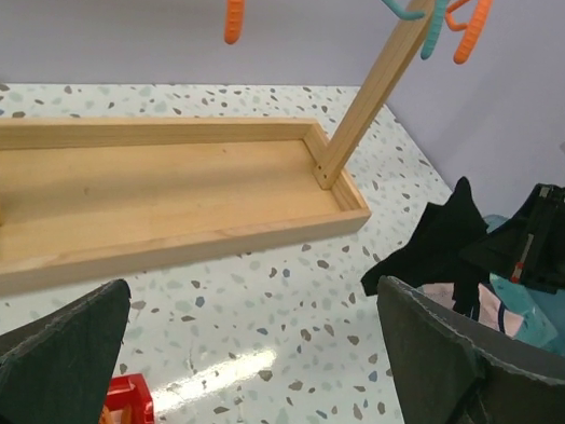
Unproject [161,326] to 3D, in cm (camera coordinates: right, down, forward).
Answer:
(-15.3, 14.4, 52.5)

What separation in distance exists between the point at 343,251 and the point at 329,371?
21.1cm

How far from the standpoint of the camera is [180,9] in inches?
27.18

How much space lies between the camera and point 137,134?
0.652m

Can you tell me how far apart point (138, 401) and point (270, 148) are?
0.505m

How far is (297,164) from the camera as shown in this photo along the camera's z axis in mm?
795

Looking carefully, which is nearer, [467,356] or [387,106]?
[467,356]

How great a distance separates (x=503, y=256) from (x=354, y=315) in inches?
10.48

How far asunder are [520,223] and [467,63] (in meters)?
0.594

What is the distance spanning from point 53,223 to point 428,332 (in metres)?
0.555

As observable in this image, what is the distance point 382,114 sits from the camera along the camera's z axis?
3.398ft

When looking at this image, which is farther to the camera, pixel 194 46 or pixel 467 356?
pixel 194 46

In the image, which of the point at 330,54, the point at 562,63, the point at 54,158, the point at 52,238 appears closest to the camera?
the point at 52,238

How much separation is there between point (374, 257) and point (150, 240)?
39.1cm

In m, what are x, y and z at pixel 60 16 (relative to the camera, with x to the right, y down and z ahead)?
(-0.330, -0.290, 0.615)

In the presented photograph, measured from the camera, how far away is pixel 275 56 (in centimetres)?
87.1

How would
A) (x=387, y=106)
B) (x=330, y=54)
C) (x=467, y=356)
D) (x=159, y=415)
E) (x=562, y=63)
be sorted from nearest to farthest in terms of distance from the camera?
1. (x=467, y=356)
2. (x=159, y=415)
3. (x=562, y=63)
4. (x=330, y=54)
5. (x=387, y=106)

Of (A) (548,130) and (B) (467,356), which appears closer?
(B) (467,356)

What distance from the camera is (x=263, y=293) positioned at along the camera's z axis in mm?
610

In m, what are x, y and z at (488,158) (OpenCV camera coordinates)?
(0.432, -0.113, 0.880)

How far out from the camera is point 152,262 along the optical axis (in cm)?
54.8

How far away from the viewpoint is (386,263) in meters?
0.532

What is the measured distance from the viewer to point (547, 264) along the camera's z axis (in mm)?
392
